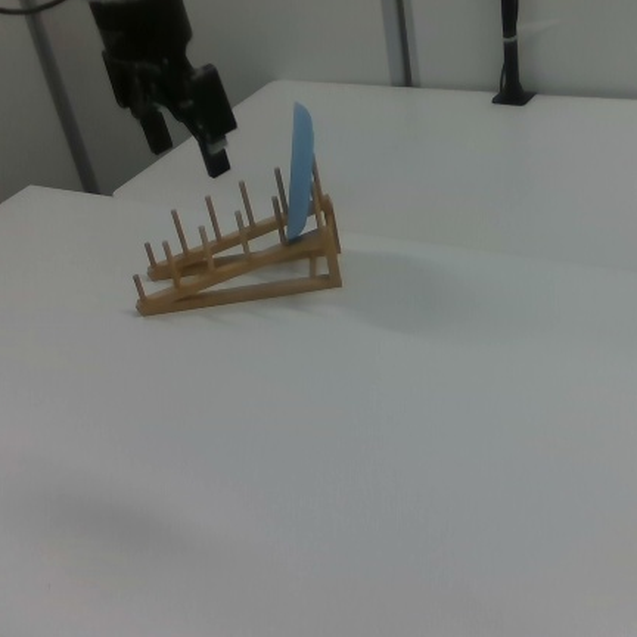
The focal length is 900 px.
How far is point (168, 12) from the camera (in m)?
0.742
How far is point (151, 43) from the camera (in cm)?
74.2
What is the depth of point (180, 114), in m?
0.776
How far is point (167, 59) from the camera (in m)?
0.755
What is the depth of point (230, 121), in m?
0.775
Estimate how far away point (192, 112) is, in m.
0.781
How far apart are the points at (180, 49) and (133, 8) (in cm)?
5.1
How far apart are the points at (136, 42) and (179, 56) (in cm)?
3.8
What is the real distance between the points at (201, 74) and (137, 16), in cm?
6.7
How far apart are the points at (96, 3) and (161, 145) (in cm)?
15.5
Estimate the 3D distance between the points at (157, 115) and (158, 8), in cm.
14.3
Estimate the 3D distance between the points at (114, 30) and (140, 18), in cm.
2.6
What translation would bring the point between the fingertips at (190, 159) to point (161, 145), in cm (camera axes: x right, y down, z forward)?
-3.4, -1.7, 2.3
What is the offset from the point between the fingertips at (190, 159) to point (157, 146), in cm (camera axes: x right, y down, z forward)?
-3.7, -1.6, 2.0
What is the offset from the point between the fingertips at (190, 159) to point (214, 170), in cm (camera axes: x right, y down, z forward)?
3.0, 1.5, -3.9
